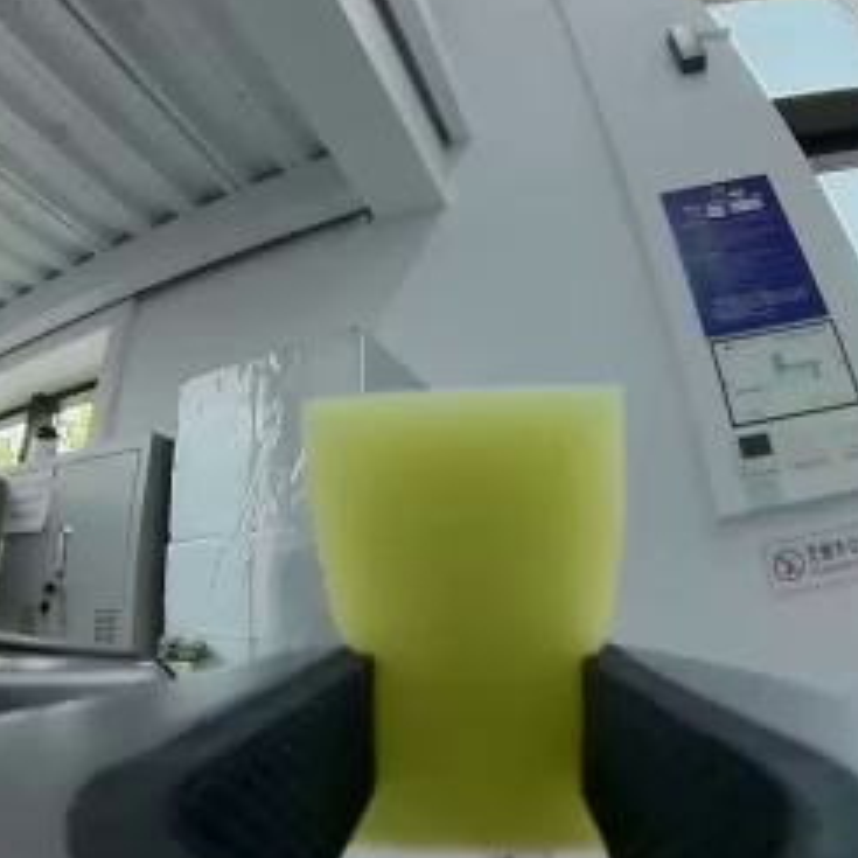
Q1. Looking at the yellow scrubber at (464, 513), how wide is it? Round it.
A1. Approx. 6 centimetres

